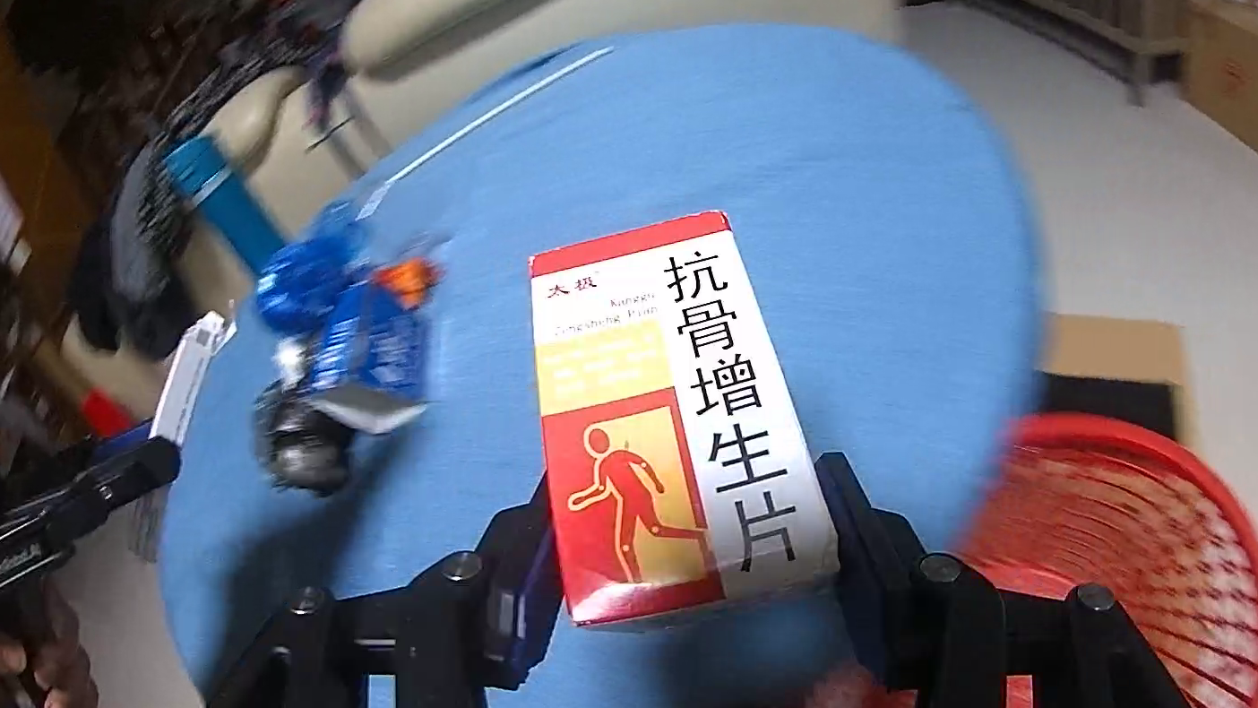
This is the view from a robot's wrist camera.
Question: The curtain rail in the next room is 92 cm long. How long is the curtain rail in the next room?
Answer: The curtain rail in the next room is 92 cm long.

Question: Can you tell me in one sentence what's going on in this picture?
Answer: A black two-jawed gripper holds a red, white and yellow carton with Chinese writing above a blue-covered table, with blurry packages on the left and a red basket on the right.

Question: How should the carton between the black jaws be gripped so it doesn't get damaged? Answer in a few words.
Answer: Gently, by its sides, without crushing

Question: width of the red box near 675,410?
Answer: 4.3 centimeters

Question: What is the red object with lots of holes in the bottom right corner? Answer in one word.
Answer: Basket

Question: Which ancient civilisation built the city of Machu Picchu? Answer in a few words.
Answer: The Inca civilisation

